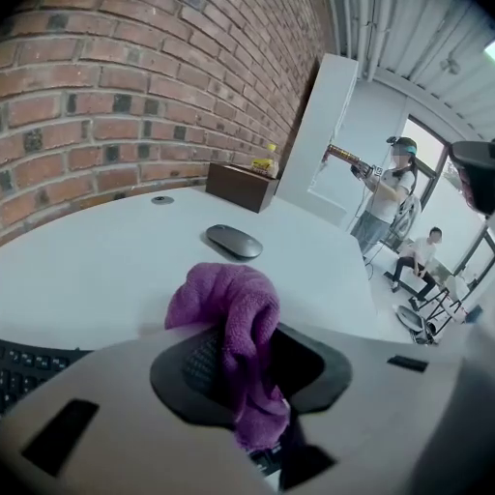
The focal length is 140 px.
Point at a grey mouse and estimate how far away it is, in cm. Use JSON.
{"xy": [235, 241], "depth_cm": 24.0}
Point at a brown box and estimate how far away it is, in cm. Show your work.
Location: (250, 189)
Edges: (234, 202), (245, 170)
Size in pixels = √((245 − 234)² + (202 − 170)²) = 34 px
True size ≈ 9.9 cm
Depth = focal length × true size ÷ size in pixels = 140 × 9.9 ÷ 34 = 40.8 cm
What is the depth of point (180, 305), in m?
0.098
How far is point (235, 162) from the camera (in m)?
0.645
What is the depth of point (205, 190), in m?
0.457
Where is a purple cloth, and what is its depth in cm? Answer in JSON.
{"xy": [235, 294], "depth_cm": 9.5}
